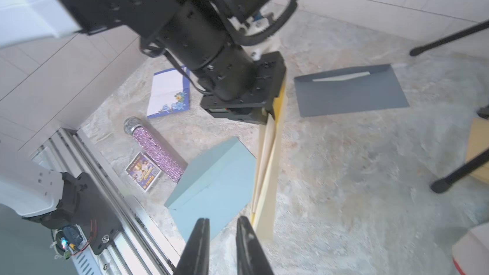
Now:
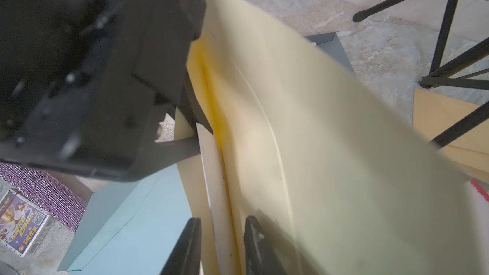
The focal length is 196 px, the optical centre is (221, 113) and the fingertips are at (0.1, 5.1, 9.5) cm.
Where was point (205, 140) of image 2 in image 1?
[270, 123]
